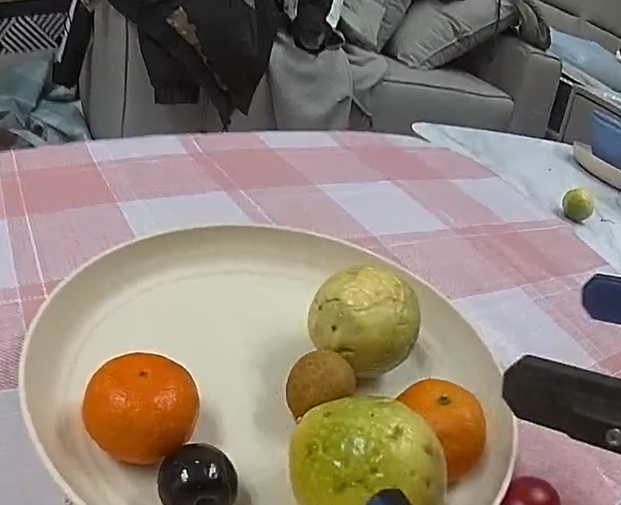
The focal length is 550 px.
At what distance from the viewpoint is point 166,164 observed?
40.3cm

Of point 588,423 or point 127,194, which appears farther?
point 127,194

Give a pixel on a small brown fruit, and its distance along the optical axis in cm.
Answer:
(319, 384), 19.6 cm

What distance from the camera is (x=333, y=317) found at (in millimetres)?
220

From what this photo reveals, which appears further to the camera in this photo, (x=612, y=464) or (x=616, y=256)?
(x=616, y=256)

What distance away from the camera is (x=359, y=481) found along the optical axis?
14.4cm

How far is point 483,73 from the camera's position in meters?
1.68

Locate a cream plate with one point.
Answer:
(194,284)

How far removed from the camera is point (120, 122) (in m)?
1.09

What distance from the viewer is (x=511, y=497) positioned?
0.17 meters

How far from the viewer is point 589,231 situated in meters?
0.74

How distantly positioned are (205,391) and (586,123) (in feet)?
4.36

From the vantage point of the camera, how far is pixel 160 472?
0.15 m

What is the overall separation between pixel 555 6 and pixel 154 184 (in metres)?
2.62

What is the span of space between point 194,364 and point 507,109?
1.57m

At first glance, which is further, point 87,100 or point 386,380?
point 87,100

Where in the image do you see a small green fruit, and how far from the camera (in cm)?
(578,204), 73.4 cm

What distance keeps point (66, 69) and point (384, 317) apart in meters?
1.37

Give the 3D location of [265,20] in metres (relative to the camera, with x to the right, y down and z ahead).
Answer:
(-0.071, -0.497, 1.101)

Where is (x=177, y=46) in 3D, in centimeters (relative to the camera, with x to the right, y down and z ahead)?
(-22.4, -38.4, 94.4)

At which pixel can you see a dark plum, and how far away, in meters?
[196,483], 0.152 meters
